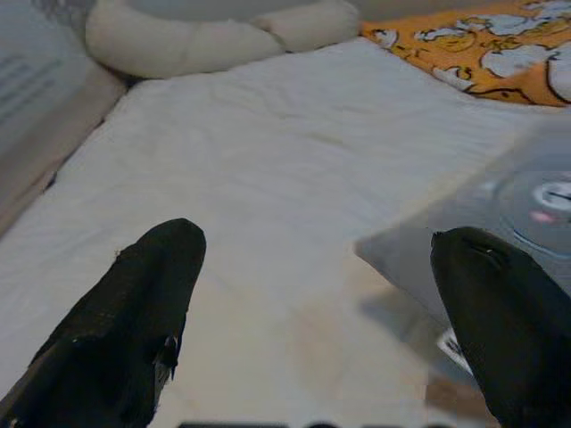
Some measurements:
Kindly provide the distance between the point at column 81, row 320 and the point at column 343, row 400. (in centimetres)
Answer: Around 24.4 centimetres, point to point.
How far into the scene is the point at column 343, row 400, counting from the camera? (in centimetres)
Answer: It's about 26.3 centimetres away.
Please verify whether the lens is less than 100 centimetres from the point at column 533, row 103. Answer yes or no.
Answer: Yes.
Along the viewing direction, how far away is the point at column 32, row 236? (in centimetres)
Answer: I'd estimate 48.6 centimetres.
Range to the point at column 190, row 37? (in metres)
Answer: 0.979 metres from the camera.
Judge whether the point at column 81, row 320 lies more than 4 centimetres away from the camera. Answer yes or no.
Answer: Yes.
